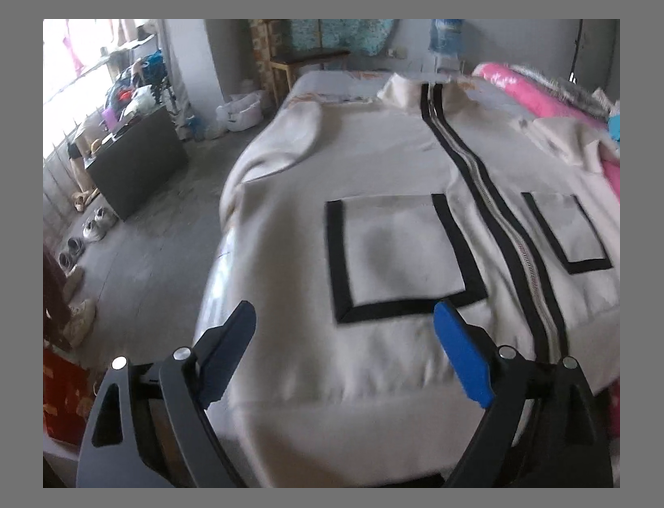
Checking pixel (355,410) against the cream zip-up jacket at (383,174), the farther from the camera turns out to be the cream zip-up jacket at (383,174).
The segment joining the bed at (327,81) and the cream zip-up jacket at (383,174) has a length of 409 mm.
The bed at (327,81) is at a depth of 475 mm.
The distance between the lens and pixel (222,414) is 130 mm.
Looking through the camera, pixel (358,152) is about 247 mm away.
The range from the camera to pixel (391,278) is 170 mm.
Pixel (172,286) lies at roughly 765 mm from the camera.
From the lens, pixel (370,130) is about 276 mm away.
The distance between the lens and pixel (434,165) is 236 mm.
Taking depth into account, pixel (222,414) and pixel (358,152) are 266 mm apart.
